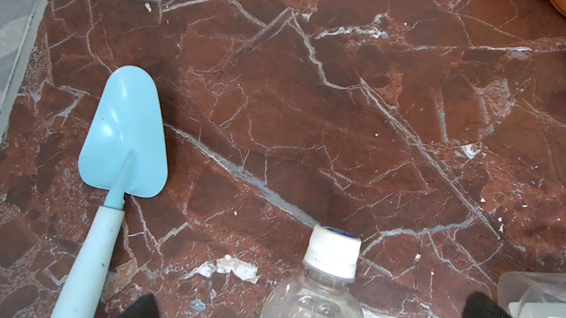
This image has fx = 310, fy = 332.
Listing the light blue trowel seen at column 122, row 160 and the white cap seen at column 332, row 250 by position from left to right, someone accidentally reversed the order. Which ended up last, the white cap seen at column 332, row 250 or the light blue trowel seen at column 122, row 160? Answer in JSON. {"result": "the light blue trowel"}
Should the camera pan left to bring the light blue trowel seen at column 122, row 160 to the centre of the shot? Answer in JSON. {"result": "yes"}
